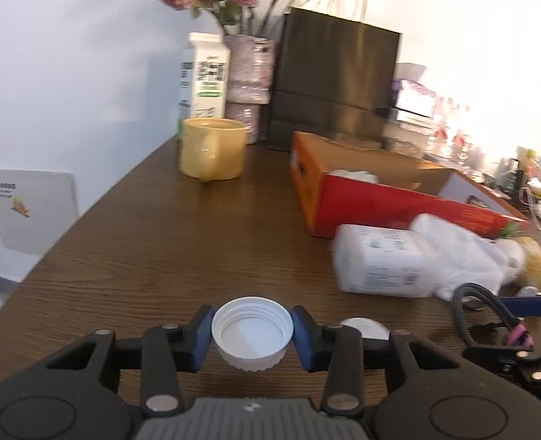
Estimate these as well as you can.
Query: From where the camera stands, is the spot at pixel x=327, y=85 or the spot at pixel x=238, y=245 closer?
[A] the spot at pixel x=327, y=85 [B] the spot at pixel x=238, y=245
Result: [B]
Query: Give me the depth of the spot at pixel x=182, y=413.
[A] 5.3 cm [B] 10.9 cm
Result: [A]
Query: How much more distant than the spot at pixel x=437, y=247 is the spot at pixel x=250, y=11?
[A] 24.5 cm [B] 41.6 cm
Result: [A]
